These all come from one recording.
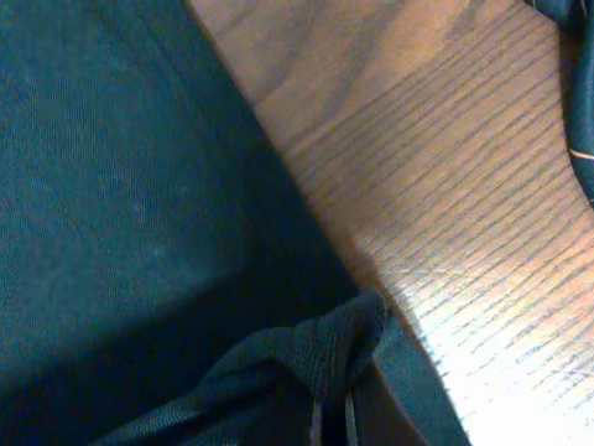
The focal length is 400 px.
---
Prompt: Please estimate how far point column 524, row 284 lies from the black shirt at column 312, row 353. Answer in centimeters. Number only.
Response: 8.8

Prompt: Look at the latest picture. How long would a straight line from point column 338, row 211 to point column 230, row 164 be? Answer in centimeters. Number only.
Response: 4.1

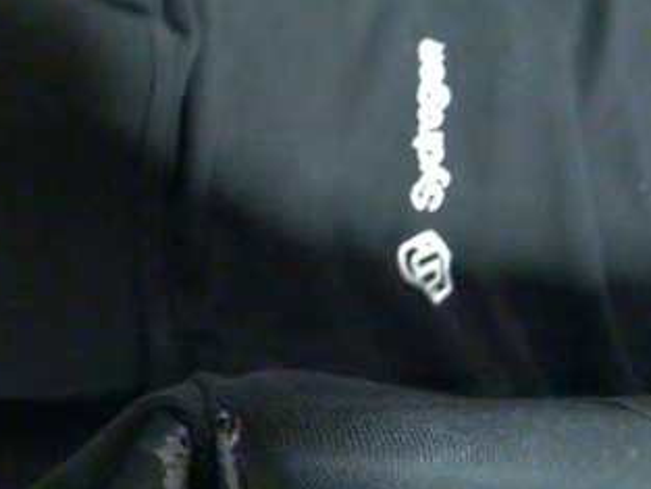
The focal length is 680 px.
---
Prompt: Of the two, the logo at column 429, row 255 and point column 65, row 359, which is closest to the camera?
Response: point column 65, row 359

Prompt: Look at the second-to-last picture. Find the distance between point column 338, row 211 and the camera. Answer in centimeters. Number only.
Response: 13.9

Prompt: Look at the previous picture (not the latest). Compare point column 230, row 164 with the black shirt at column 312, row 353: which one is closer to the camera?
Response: black shirt at column 312, row 353

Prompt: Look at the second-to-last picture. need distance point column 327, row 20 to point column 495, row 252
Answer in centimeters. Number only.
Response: 9.8

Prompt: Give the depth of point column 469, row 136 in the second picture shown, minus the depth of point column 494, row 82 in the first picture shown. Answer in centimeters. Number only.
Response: 12.4

